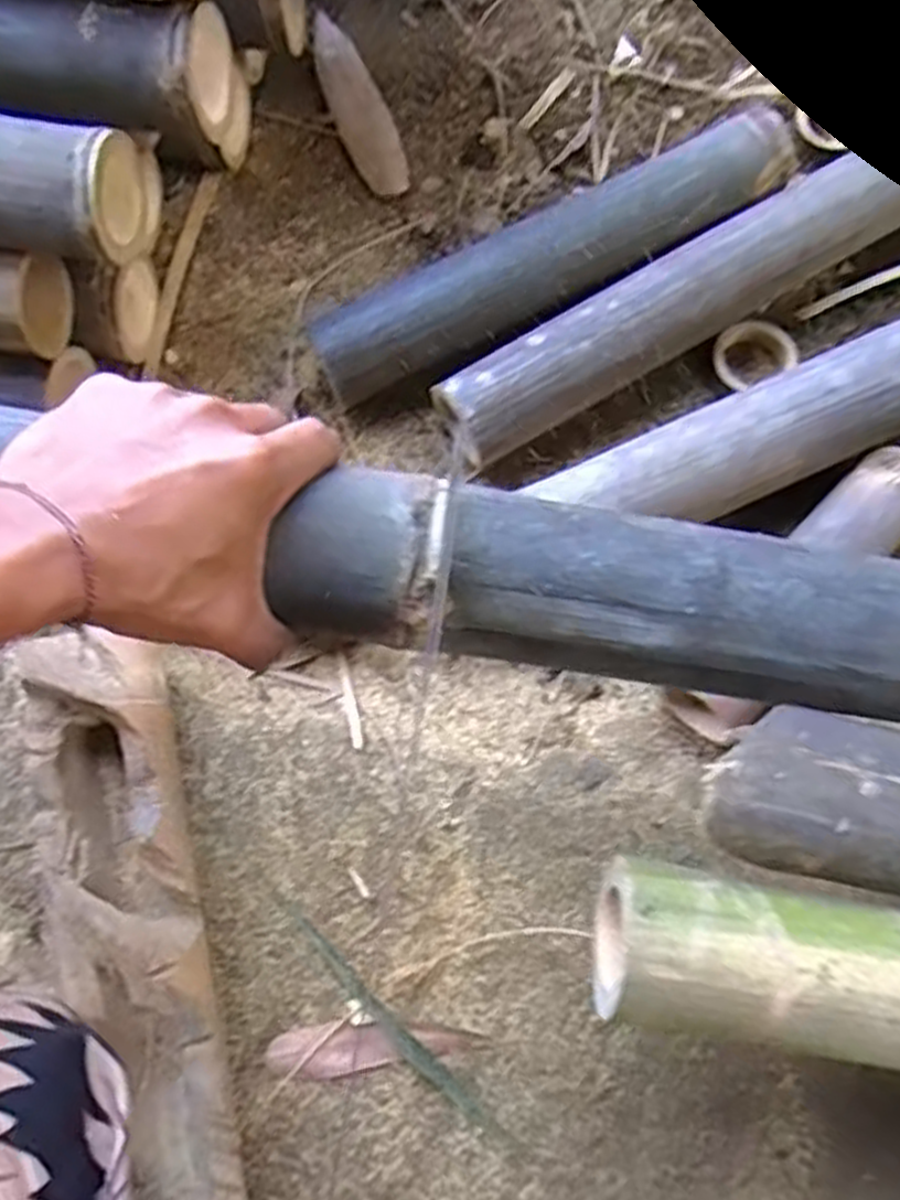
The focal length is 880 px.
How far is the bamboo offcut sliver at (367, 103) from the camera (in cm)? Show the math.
Edges: (316, 10), (396, 197)
True size ≈ 17.5 cm
Size in pixels = √((396 − 316)² + (197 − 10)²) = 203 px
Depth = focal length × true size ÷ size in pixels = 880 × 17.5 ÷ 203 = 75.9 cm
